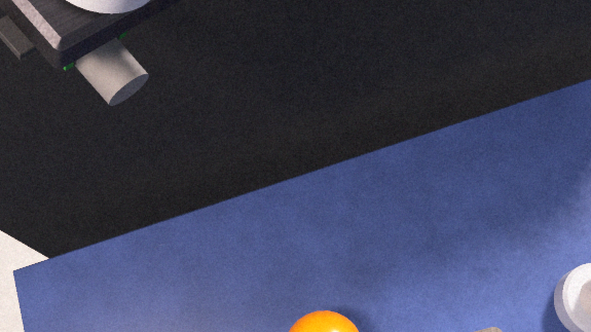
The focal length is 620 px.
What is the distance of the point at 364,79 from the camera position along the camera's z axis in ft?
2.32

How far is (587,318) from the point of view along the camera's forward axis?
642 millimetres

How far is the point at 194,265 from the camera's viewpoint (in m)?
0.71

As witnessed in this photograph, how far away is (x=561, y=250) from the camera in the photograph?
70.5cm

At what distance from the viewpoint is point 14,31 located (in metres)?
0.32

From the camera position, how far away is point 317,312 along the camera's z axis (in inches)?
24.92

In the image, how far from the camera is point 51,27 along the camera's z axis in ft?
0.97

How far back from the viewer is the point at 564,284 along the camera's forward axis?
65.9cm

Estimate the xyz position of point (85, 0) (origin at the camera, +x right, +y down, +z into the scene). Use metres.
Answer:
(-0.096, -0.076, 0.294)

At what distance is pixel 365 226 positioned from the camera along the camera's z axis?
0.72m

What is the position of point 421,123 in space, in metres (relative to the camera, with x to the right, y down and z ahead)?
(0.185, -0.062, 0.896)
